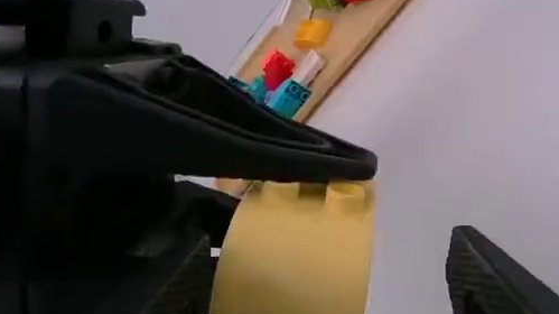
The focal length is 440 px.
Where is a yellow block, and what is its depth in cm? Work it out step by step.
Location: (296, 255)
Opposite edges: (223, 246), (369, 265)
Size in the image = √((369 − 223)² + (265 − 246)²) = 147 px
Actual size ≈ 3.3 cm
Distance from the camera = focal length × actual size / size in the image = 440 × 3.3 / 147 = 9.9 cm
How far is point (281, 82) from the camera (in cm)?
54.6
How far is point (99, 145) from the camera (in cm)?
10.1
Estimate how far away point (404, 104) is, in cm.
36.6
